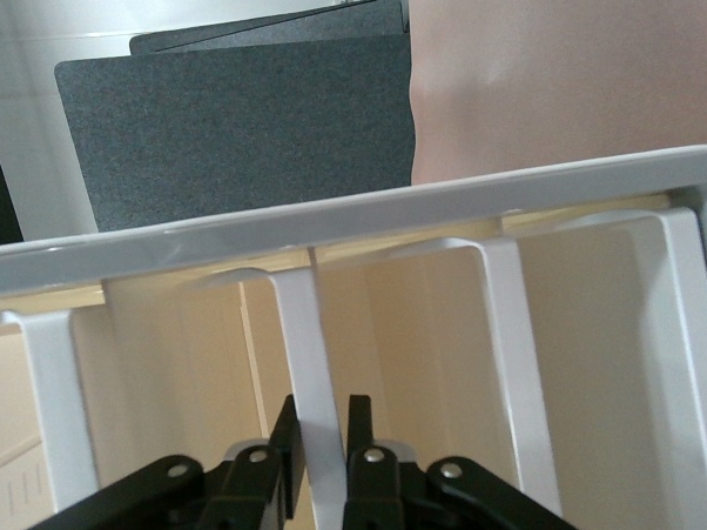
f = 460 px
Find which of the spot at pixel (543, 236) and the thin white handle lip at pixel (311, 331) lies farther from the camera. the spot at pixel (543, 236)
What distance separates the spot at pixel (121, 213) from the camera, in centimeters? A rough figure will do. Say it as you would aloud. two hundred forty-nine centimetres
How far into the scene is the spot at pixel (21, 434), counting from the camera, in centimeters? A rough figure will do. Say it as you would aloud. twenty centimetres
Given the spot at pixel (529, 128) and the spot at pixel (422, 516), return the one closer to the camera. the spot at pixel (422, 516)
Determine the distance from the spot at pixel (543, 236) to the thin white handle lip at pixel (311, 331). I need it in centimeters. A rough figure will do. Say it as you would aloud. ten centimetres
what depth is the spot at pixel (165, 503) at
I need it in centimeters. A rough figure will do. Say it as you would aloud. ten centimetres
